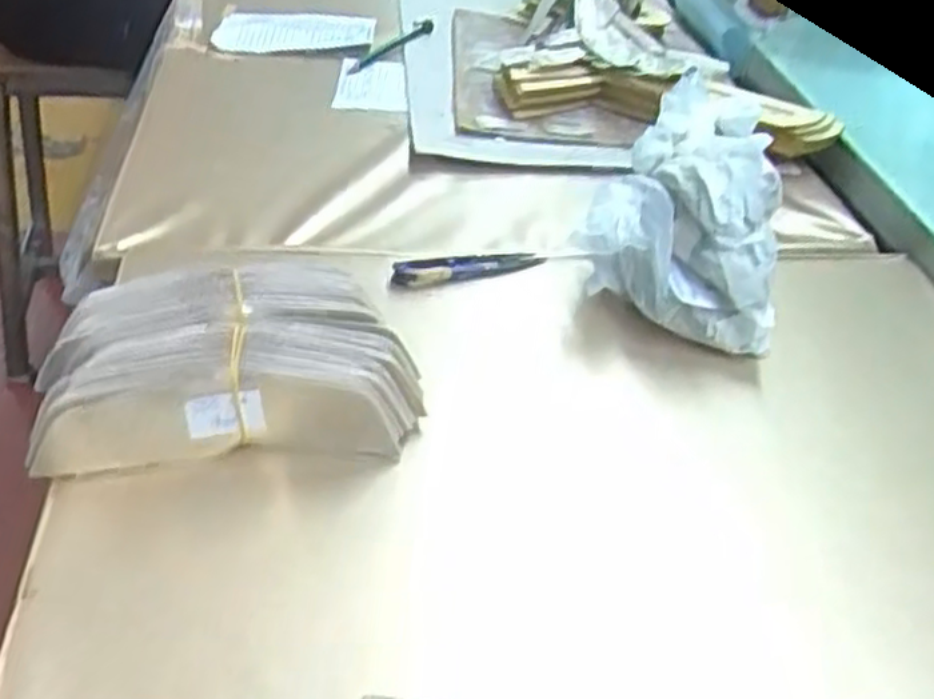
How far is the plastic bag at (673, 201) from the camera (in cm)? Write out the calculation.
Edges: (696, 70), (696, 343)
Physical size ≈ 17.4 cm
Size in the image = 343 - 70 = 273 px
Focal length ≈ 970 px
Depth = focal length * physical size / size in the image = 970 * 17.4 / 273 = 61.8 cm
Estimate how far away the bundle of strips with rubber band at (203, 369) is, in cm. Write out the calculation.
Edges: (36, 391), (418, 369)
Physical size ≈ 19.5 cm
Size in the image = sqrt((418 - 36)^2 + (391 - 369)^2) = 383 px
Depth = focal length * physical size / size in the image = 970 * 19.5 / 383 = 49.4 cm
